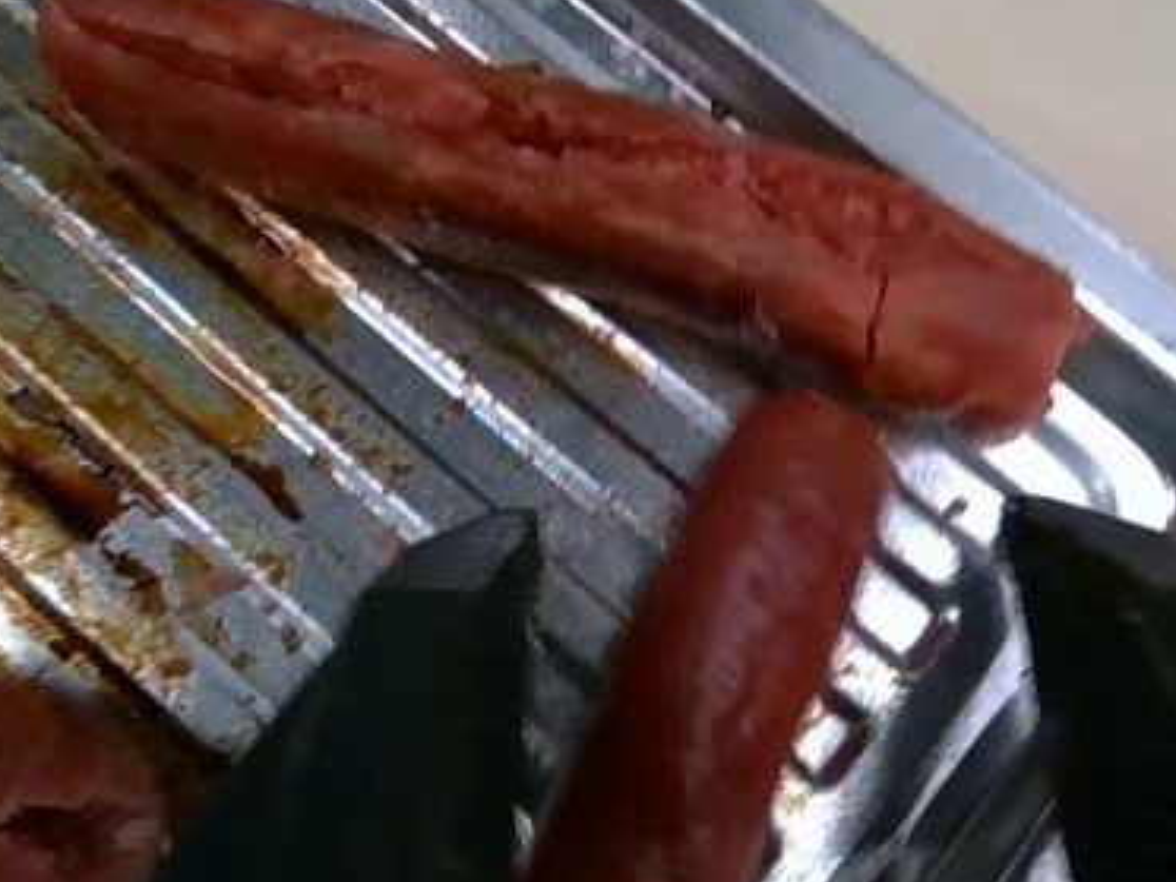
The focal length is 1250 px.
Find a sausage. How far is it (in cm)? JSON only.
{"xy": [839, 263], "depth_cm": 11.5}
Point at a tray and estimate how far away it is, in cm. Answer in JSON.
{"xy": [64, 425], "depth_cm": 12.1}
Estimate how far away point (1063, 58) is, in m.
0.145
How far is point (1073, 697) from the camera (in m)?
0.092
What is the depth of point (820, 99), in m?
0.132
